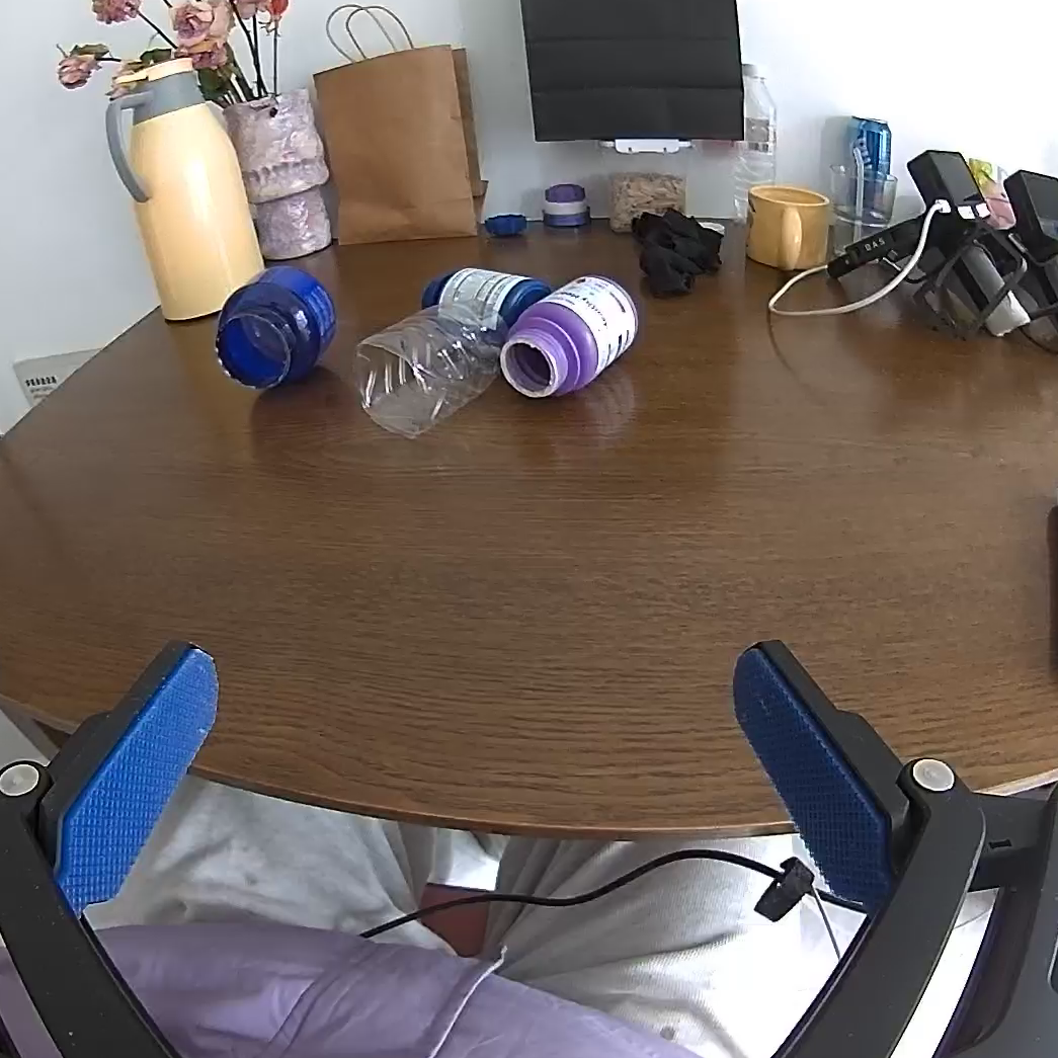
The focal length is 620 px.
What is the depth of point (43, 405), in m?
0.54
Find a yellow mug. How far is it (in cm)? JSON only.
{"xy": [787, 234], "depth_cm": 54.4}
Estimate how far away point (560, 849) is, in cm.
31.7
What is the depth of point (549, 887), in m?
0.30
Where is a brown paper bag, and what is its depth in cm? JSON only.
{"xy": [393, 115], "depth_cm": 71.6}
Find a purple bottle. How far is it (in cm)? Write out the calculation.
Location: (567, 339)
Edge pixels: (543, 298), (593, 378)
Size in pixels = sqrt((593 - 543)**2 + (378 - 298)**2) = 94 px
Actual size ~ 6.0 cm
Depth = focal length * actual size / size in pixels = 620 * 6.0 / 94 = 39.6 cm
